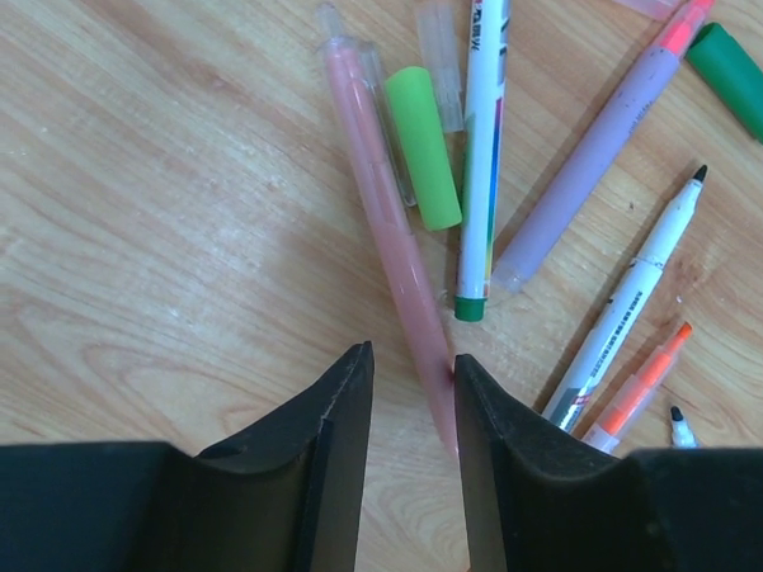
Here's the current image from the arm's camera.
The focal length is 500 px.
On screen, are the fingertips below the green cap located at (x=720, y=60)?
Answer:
Yes.
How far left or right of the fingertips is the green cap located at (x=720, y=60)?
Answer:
Right by 8.8 centimeters.
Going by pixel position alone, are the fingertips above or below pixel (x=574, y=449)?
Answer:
Above.
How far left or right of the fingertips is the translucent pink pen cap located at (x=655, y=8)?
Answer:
Right by 7.0 centimeters.
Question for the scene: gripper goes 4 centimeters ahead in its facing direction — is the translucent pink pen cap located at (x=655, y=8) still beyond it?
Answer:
Yes.
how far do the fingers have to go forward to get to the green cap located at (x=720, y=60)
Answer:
6.4 centimeters.
